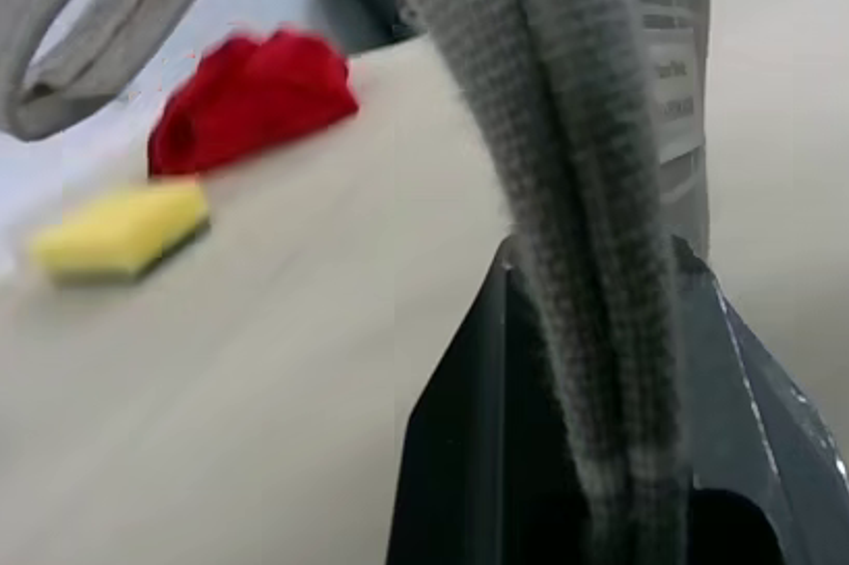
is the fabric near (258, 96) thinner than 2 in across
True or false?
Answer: false
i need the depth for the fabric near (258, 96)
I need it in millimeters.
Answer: 645 mm
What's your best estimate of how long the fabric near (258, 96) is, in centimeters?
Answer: 15.8 cm
